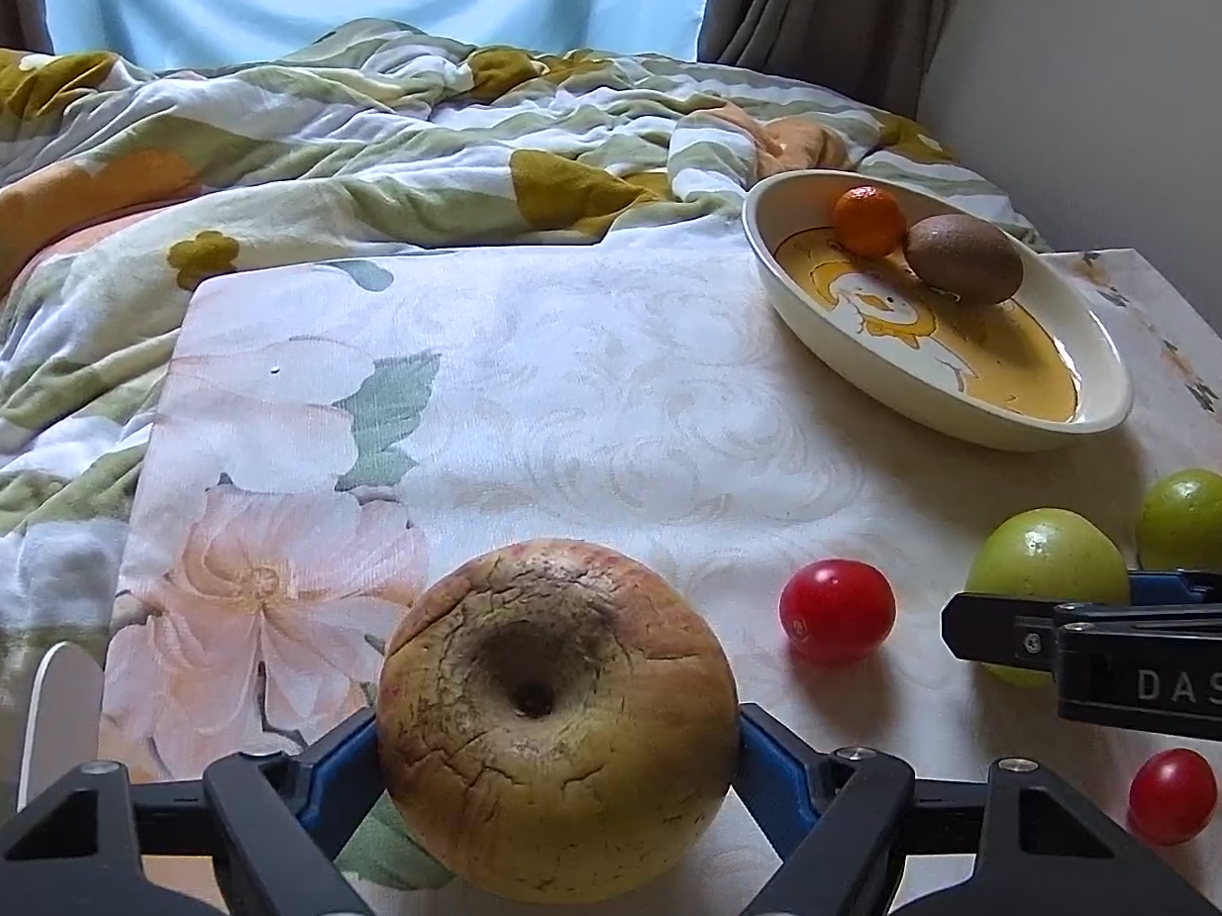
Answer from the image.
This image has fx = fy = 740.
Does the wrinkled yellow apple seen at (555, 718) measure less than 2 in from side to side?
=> no
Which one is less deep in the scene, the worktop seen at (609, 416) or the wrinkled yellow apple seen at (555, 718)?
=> wrinkled yellow apple
